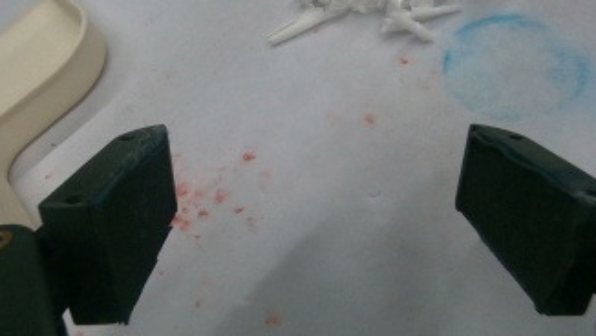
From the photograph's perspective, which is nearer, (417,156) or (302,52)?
(417,156)

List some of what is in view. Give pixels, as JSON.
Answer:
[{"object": "ring", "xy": [516, 57]}]

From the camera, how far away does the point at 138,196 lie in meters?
0.09

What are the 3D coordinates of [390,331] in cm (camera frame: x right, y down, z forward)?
(2.5, 4.4, 10.7)

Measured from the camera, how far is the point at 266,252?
0.414 feet

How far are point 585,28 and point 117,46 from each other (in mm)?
200

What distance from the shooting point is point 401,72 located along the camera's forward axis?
0.15 meters

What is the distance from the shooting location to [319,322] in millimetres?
112

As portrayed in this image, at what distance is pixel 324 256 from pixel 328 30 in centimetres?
9.8

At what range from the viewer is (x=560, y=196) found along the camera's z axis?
0.07 m

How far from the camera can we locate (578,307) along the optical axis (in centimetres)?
7.4

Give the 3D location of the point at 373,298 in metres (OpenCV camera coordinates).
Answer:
(0.022, 0.037, 0.112)

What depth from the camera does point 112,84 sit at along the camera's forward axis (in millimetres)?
184

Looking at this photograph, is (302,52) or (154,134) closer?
(154,134)

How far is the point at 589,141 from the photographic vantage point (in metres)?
0.12

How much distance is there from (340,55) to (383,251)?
8.2cm

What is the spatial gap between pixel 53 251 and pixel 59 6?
0.20 metres

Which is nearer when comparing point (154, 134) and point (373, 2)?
point (154, 134)
